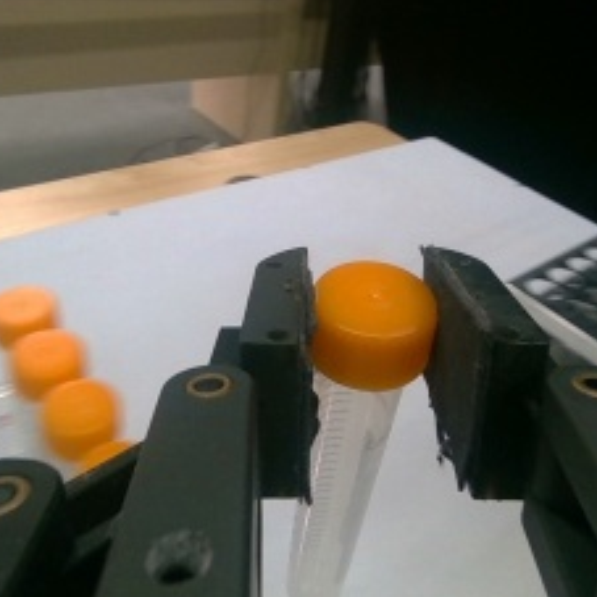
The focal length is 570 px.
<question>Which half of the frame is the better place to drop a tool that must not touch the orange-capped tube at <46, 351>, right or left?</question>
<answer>Right</answer>
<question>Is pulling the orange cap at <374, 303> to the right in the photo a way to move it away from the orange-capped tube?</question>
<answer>Yes</answer>
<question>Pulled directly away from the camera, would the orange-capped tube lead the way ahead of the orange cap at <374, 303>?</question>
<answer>Yes</answer>
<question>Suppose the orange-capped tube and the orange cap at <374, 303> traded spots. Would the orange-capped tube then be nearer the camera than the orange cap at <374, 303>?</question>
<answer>Yes</answer>
